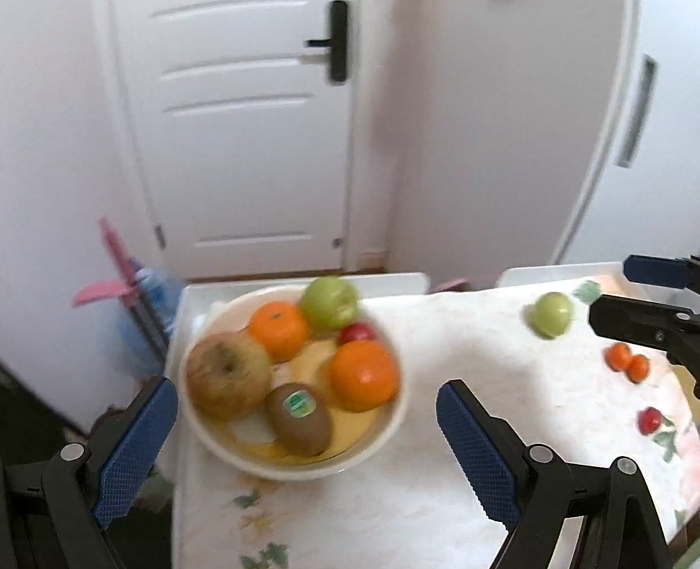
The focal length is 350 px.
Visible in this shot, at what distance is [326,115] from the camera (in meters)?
1.012

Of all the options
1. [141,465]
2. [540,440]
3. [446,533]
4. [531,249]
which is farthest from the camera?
[531,249]

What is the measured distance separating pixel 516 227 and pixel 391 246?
795mm

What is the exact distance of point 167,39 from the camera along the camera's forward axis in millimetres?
727

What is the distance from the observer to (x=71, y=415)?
1.918 ft

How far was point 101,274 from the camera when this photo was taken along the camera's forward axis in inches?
32.31

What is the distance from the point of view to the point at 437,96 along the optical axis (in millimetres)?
852

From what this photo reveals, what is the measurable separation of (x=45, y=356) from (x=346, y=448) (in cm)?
70.5

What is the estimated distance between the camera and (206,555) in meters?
0.179

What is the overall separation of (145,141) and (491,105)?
1.029 m

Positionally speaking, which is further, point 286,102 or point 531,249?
point 286,102

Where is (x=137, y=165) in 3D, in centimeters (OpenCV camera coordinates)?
(-72.7, -42.2, 98.6)

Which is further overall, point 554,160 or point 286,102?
point 286,102

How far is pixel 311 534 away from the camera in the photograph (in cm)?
20.6

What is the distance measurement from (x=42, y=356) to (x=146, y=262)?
73.7 centimetres

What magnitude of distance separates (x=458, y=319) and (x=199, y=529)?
1.080 feet

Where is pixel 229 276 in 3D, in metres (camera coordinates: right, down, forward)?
(-0.521, -0.037, 1.434)

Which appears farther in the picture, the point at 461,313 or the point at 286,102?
the point at 286,102

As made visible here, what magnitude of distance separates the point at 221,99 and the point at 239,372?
38.49 inches

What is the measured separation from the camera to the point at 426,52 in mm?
875

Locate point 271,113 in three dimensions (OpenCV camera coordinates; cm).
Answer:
(-23.4, -54.4, 97.8)

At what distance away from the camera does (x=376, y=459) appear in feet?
0.843

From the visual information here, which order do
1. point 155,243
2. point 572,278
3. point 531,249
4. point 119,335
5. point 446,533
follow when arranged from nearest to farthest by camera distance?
point 446,533 < point 572,278 < point 531,249 < point 119,335 < point 155,243
